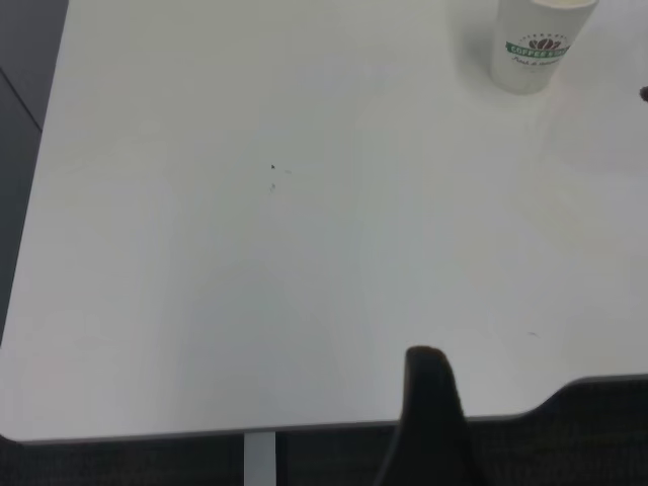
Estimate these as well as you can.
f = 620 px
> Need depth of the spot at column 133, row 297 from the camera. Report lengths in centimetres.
51.2 cm
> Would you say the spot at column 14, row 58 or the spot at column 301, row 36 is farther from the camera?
the spot at column 14, row 58
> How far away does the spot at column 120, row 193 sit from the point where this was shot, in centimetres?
55.6 cm
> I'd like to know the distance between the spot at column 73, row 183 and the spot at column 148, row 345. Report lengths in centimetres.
17.5 cm
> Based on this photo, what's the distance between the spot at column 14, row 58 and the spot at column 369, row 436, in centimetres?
87.4 cm
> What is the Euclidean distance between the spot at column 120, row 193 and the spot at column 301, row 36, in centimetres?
24.2 cm
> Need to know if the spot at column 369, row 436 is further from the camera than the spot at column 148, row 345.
yes
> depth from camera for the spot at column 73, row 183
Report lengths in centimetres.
56.2 cm
